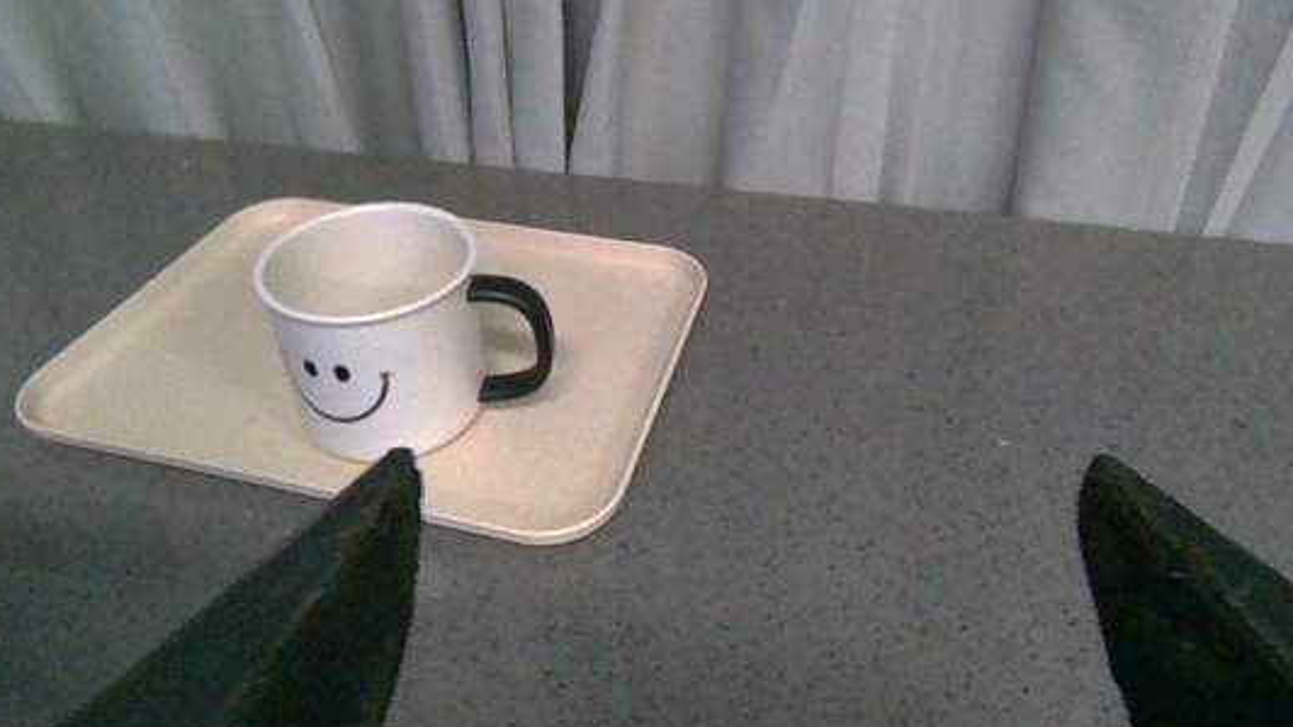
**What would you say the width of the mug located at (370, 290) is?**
About 10.7 centimetres.

